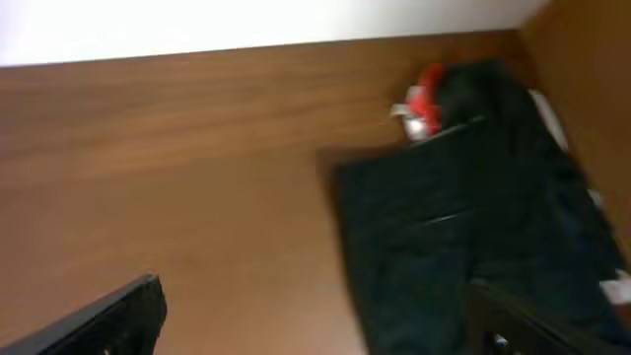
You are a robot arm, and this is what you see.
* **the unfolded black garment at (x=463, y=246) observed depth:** 15.3 in
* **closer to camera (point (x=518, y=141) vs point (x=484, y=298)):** point (x=484, y=298)
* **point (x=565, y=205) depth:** 16.2 in
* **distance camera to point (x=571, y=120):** 19.3 in
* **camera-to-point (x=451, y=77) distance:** 17.3 in
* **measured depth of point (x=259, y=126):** 16.3 in
